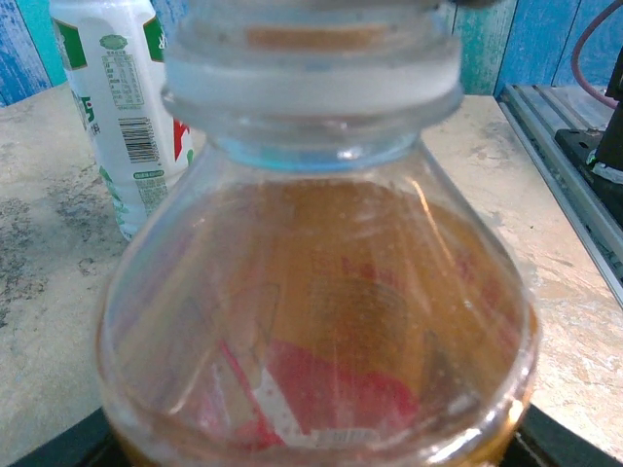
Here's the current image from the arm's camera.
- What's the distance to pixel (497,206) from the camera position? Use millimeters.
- Around 321mm.
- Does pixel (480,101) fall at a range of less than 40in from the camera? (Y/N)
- Y
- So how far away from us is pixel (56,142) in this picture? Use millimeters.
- It's 445mm away.
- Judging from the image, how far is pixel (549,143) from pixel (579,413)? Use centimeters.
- About 34cm.
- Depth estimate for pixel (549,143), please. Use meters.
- It's 0.42m away.
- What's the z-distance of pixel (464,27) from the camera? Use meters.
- It's about 0.56m away.
